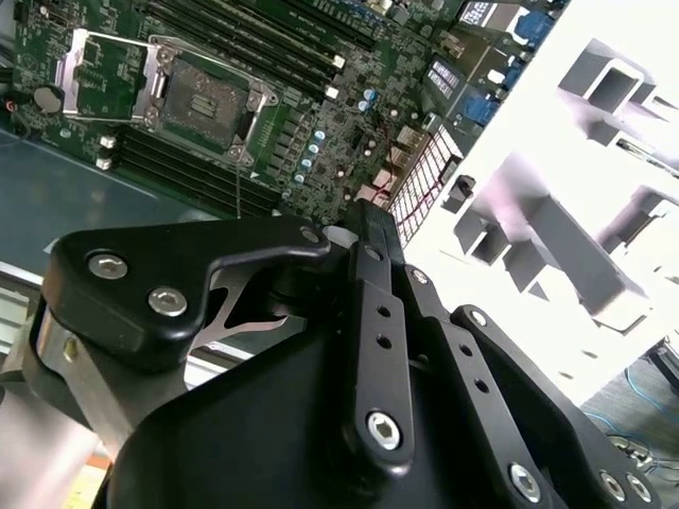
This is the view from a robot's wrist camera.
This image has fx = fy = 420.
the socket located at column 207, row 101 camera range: 327 millimeters
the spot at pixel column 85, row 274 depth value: 70 millimeters
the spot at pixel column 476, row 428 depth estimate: 72 millimeters
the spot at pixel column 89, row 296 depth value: 67 millimeters
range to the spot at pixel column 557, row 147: 352 millimeters
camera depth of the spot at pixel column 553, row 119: 340 millimeters
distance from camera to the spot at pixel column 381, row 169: 324 millimeters
